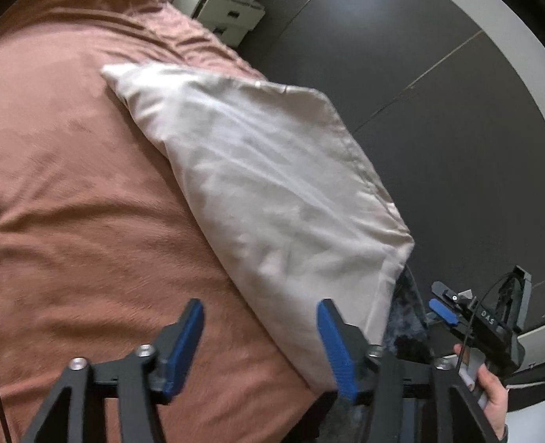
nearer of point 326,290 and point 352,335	point 352,335
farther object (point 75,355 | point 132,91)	point 132,91
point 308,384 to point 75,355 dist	198 millimetres
